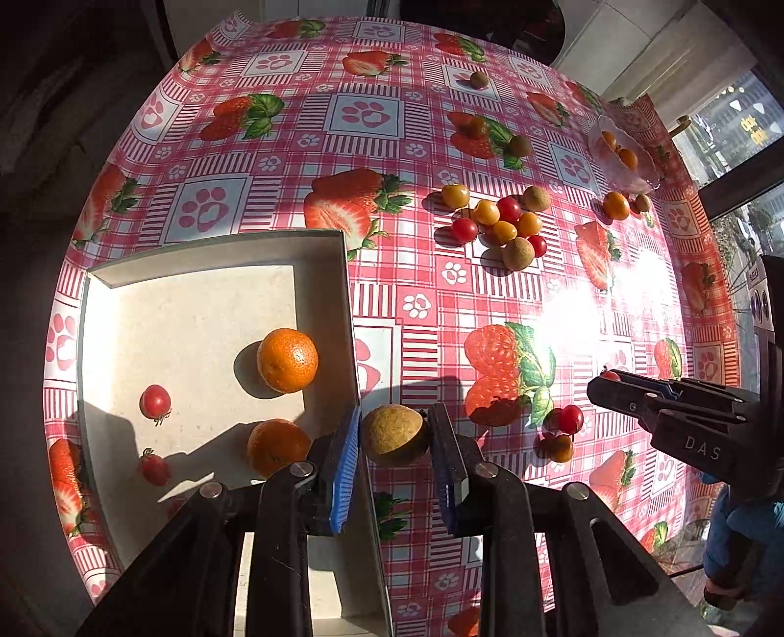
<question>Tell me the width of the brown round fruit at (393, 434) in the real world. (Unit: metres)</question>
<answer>I'd put it at 0.025 m.</answer>
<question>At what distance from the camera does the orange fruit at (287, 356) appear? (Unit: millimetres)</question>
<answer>158 mm from the camera.</answer>
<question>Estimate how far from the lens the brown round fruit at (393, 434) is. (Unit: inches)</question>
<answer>4.2 in.</answer>
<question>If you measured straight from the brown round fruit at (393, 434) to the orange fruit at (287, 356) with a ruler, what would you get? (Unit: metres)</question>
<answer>Best guess: 0.081 m.</answer>
